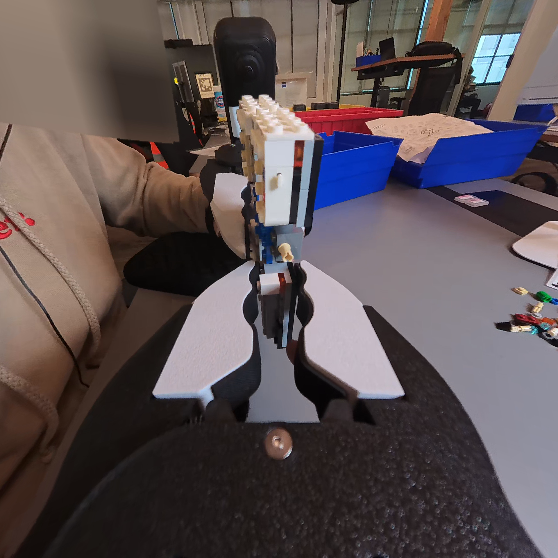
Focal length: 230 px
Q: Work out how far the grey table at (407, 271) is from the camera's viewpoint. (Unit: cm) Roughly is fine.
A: 30 centimeters
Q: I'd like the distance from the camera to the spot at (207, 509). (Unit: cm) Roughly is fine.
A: 4 centimeters
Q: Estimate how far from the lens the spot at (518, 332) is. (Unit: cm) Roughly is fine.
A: 22 centimeters
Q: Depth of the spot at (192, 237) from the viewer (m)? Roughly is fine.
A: 0.37 meters
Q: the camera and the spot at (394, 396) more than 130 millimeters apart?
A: Nope
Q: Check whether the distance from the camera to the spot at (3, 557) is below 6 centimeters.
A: Nope
